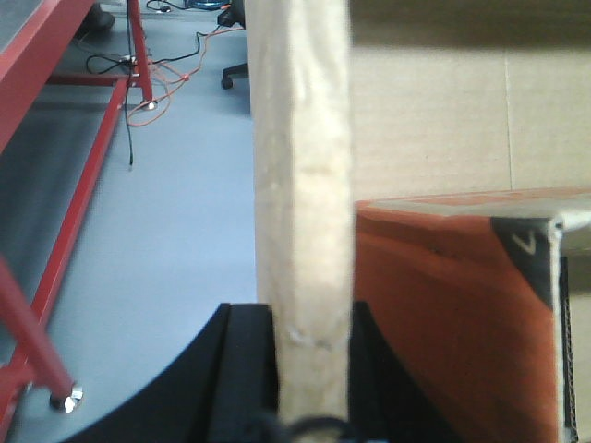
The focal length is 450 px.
How much larger is the depth of the point at (177, 175) than that of the point at (185, 375)? Use inches. Return JSON.
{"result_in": 55.2}
If I'm looking through this camera, how far away is the point at (570, 247)? Use inches. Return JSON.
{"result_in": 7.7}
Please report the distance between the lens and the point at (546, 62). Use inches. Return JSON.
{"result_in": 11.5}
Camera distance of the point at (355, 274)? Use inches. Return JSON.
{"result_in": 10.0}
Work out whether the point at (580, 77) or the point at (103, 230) is the more distant one. Return JSON.
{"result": "point at (103, 230)"}
